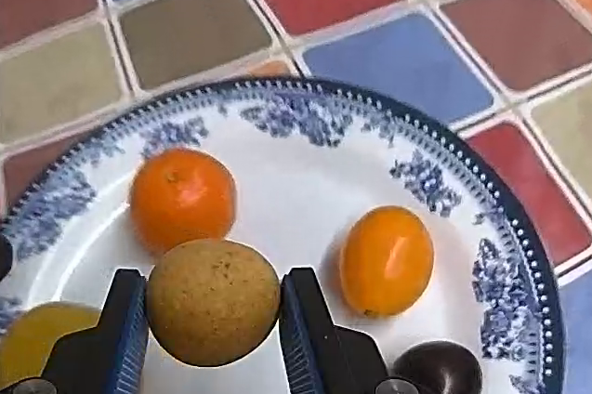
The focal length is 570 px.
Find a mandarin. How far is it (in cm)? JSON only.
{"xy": [182, 199], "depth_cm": 19.7}
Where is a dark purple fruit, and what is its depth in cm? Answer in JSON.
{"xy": [438, 373], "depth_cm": 15.0}
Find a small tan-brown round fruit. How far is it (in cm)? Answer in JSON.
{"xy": [215, 303], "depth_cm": 10.7}
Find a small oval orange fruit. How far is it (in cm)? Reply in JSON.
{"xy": [387, 259], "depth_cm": 17.3}
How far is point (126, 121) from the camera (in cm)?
24.8
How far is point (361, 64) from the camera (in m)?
0.259
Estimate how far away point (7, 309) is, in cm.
20.7
